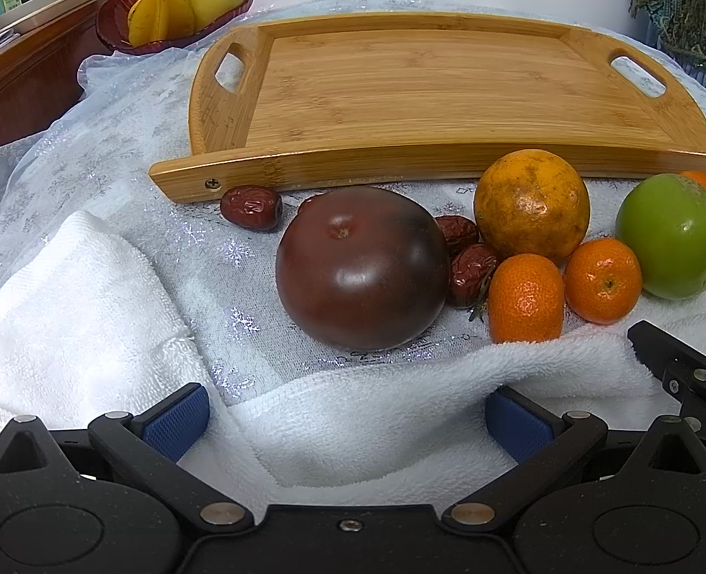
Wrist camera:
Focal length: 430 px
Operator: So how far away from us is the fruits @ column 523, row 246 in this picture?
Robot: 16.3 cm
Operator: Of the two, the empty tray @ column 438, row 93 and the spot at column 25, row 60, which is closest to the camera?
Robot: The empty tray @ column 438, row 93
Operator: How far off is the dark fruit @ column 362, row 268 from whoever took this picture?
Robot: 13.8 cm
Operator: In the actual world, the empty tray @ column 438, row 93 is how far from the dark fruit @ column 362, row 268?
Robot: 18.5 cm
